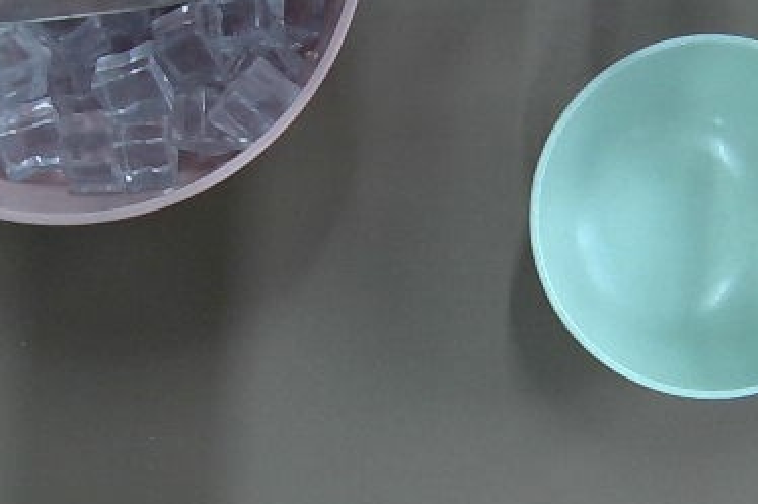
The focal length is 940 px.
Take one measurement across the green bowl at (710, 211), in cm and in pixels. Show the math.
Real size ≈ 13.7 cm
Edge pixels: (711, 35), (711, 397)
Size in pixels = 397 − 35 = 362 px
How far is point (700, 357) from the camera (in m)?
0.377
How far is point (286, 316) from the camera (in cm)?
40.0
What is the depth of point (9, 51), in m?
0.337
